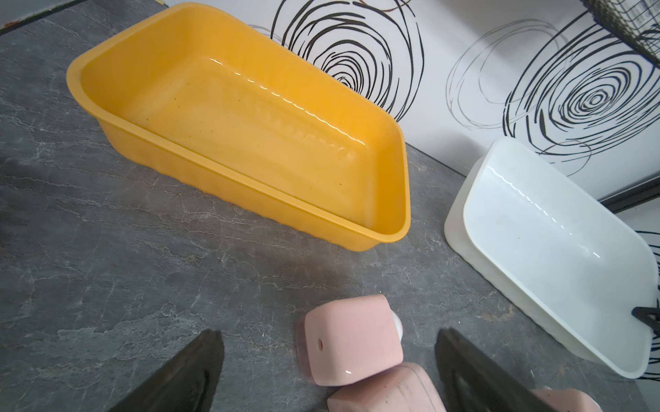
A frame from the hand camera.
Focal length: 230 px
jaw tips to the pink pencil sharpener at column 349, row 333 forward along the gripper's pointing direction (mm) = 53
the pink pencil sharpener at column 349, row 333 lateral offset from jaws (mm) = right: 16
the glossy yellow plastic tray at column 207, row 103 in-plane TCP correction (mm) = left: 167; up: 64
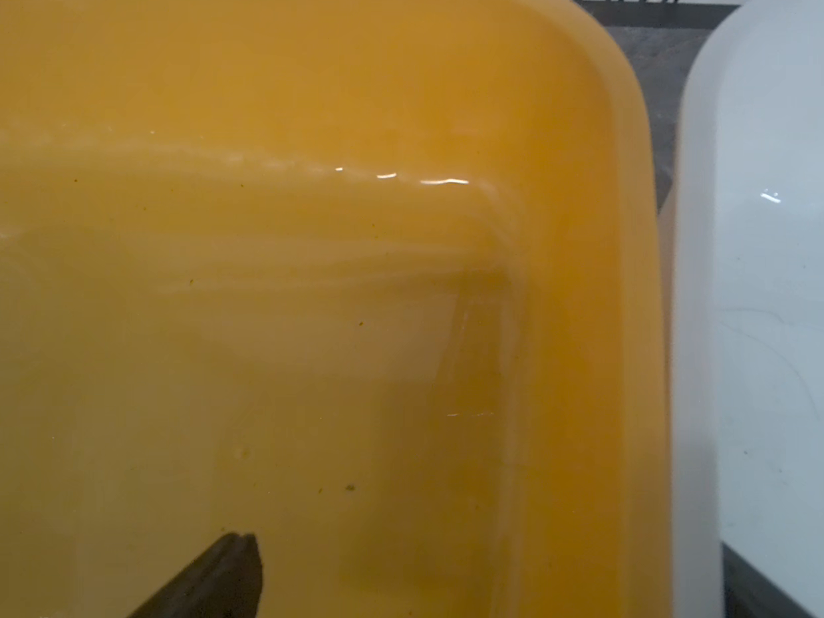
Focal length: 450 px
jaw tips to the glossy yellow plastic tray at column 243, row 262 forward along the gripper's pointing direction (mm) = 96
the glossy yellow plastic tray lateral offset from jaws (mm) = left: 84
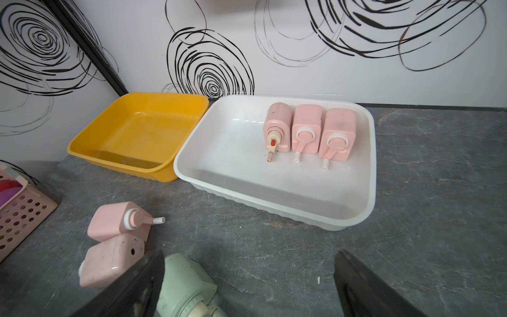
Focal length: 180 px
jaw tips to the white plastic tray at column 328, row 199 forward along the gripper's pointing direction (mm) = 196
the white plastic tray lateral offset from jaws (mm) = right: 144
